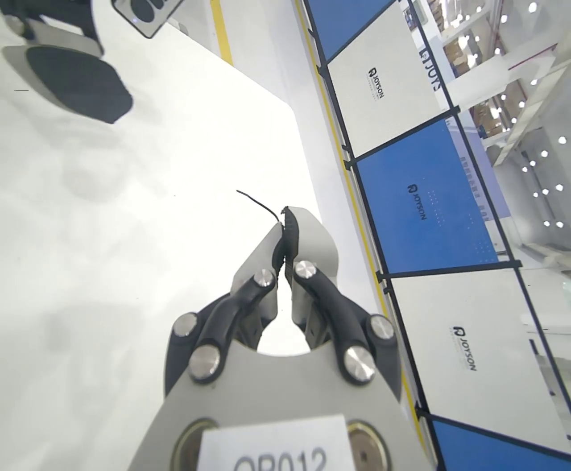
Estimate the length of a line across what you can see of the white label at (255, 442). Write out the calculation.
Physical size ≈ 3.2 cm
Opposite edges: (201, 442), (349, 442)
Size in the image = 349 - 201 = 148 px
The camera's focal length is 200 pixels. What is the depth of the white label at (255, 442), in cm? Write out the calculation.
Distance = focal length * physical size / size in the image = 200 * 3.2 / 148 = 4.3 cm
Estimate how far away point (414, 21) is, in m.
1.871
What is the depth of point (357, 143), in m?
2.210
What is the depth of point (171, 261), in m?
0.273
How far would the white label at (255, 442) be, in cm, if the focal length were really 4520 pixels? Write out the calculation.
Distance = focal length * physical size / size in the image = 4520 * 3.2 / 148 = 97.7 cm
